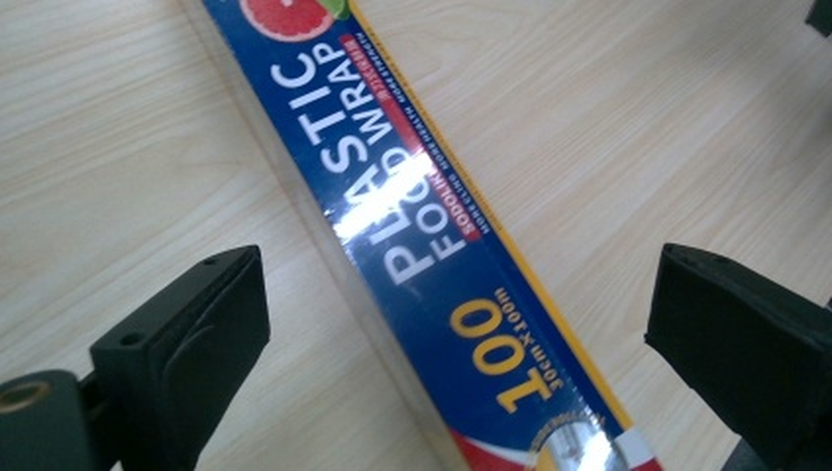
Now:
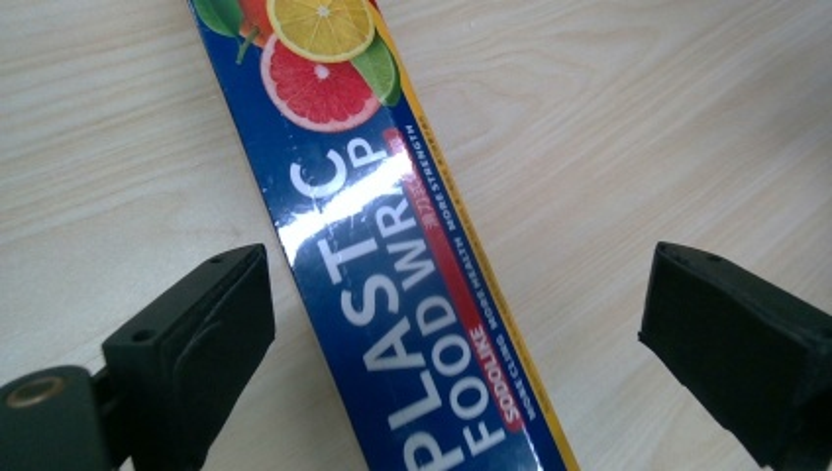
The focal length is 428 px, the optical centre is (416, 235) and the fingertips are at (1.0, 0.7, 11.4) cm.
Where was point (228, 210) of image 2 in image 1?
[230, 147]
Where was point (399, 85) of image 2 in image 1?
[348, 6]
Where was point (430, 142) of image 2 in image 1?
[378, 45]
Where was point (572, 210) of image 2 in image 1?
[521, 124]
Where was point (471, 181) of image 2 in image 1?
[432, 107]
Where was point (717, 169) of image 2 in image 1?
[645, 83]
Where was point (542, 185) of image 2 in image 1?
[492, 106]
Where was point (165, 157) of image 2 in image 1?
[173, 111]
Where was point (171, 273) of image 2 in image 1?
[190, 199]
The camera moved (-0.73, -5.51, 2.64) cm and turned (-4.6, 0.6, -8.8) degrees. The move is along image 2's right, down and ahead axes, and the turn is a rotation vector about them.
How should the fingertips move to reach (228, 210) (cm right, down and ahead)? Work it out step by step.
In image 1: (230, 147)
Lens distortion: small
With the camera's turn undone = (230, 147) rotated by (4.6, -0.6, 8.8) degrees = (239, 81)
Disparity in y = 81 - 210 = -129 px
Pixels from centre = 81 - 235 = -154 px
Depth = (focal length · move down - pixels from centre · move ahead) / disparity = (428 · (-5.51) - (-154) · 2.64) / (-129) = (-2358.28 - (-406.56)) / (-129) = -1951.72 / (-129) = 15.1 cm
Right of the camera = (x - centre x) · depth / focal length = (228 - 416) · 15.1 / 428 = -6.6 cm
Down from the camera = (y - centre y) · depth / focal length = (210 - 235) · 15.1 / 428 = -0.9 cm
Offset = (right, down, depth) - fingertips = (-6.6, -0.9, 15.1) - (1.0, 0.7, 11.4) = (-7.6, -1.6, 3.7) cm
Would closing now pinch that exact spot? no
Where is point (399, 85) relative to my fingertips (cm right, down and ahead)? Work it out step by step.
In image 1: (348, 6)
Lens distortion: small
With the camera's turn undone = (348, 6) rotated by (4.6, -0.6, 8.8) degrees = (380, -49)
Disparity in y = -49 - 85 = -134 px
Pixels from centre = -49 - 235 = -284 px
Depth = (focal length · move down - pixels from centre · move ahead) / disparity = (428 · (-5.51) - (-284) · 2.64) / (-134) = (-2358.28 - (-749.76)) / (-134) = -1608.52 / (-134) = 12.0 cm
Right of the camera = (x - centre x) · depth / focal length = (399 - 416) · 12.0 / 428 = -0.5 cm
Down from the camera = (y - centre y) · depth / focal length = (85 - 235) · 12.0 / 428 = -4.2 cm
Offset = (right, down, depth) - fingertips = (-0.5, -4.2, 12.0) - (1.0, 0.7, 11.4) = (-1.5, -4.9, 0.6) cm
Would closing now pinch that exact spot? no
